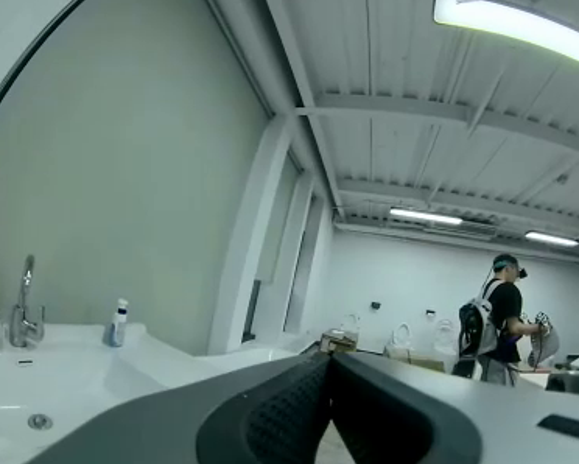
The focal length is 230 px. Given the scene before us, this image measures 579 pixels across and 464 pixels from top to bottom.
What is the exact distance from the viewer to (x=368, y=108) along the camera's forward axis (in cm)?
177.9

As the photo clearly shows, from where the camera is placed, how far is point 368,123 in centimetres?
217.3

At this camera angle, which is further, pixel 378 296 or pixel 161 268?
pixel 378 296

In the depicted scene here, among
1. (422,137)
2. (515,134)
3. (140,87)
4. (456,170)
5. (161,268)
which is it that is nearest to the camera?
(140,87)

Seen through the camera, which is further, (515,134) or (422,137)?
(422,137)

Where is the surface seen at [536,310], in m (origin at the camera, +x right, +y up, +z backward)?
(4.445, -1.419, -2.779)

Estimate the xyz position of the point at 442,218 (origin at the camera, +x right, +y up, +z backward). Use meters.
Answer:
(2.138, 0.209, -2.887)

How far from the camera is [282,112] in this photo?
6.454 feet

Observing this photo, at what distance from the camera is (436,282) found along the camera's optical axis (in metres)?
3.606

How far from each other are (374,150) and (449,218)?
4.922 ft

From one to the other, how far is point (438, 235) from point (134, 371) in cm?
424.0

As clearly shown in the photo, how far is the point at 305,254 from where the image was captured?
10.897 ft

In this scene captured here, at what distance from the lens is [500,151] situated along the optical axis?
180.8 centimetres

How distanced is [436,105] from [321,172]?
1682 millimetres

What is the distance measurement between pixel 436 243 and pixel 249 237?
11.806ft

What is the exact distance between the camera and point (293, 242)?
103.34 inches

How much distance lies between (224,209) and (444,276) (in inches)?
151.69

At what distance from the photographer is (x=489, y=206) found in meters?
2.590

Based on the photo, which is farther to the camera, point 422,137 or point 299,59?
point 422,137

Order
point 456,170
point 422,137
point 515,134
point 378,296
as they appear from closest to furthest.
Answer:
point 515,134 < point 422,137 < point 456,170 < point 378,296

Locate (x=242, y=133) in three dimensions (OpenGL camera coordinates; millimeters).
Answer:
(-355, 717, -1670)

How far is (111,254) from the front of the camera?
0.885 m

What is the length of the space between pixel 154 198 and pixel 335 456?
1794 mm
